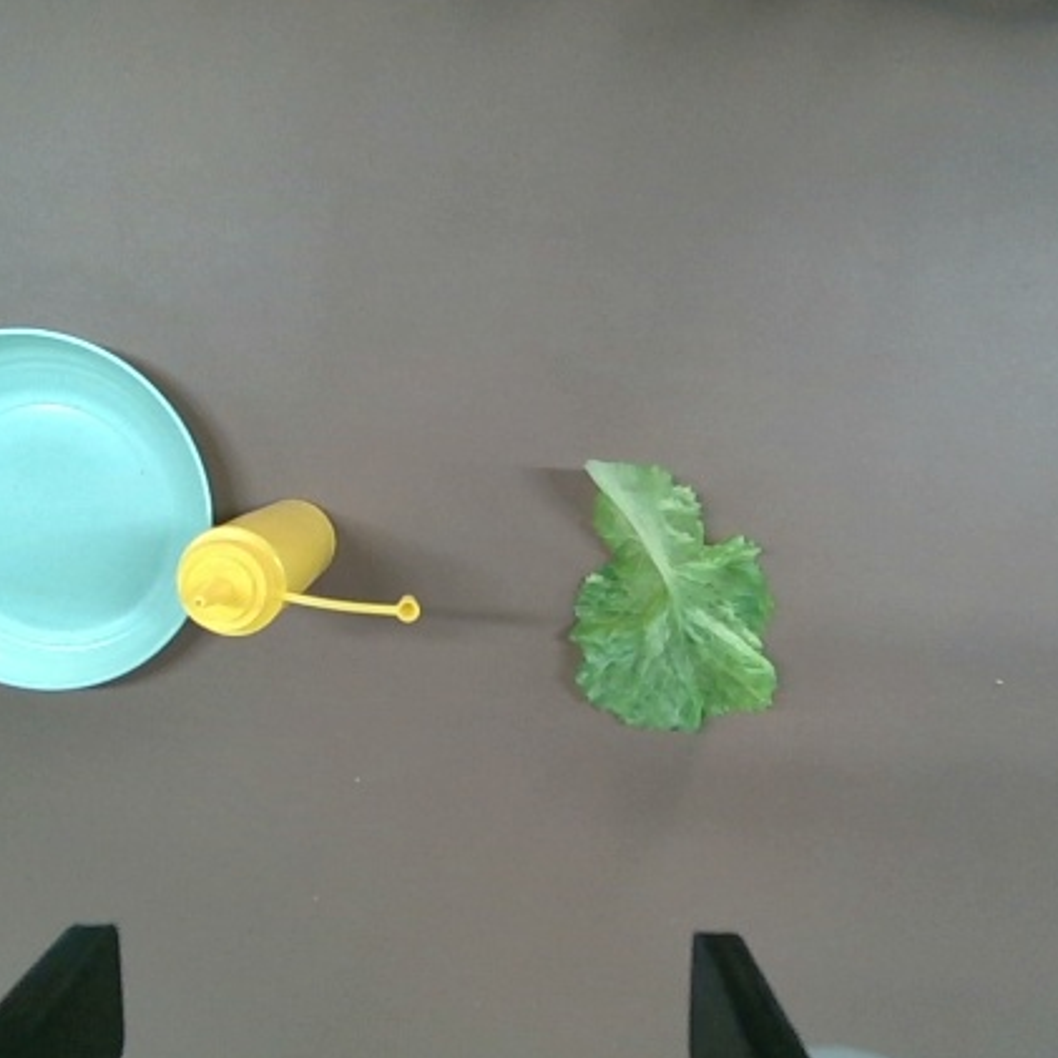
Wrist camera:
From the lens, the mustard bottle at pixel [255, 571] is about 0.410m away.
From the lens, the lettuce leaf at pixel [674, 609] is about 0.536m away.
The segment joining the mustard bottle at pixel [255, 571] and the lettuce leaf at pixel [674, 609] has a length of 0.239m.
